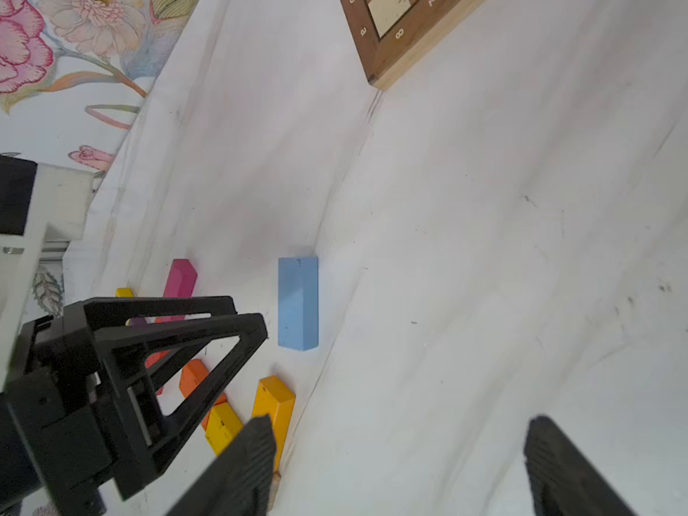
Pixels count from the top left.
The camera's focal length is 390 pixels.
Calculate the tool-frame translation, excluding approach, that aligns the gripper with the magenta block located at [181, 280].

21.6 centimeters to the left / 13.4 centimeters down

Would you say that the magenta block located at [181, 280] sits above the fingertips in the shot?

yes

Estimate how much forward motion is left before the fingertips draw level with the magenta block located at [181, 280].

25.8 centimeters

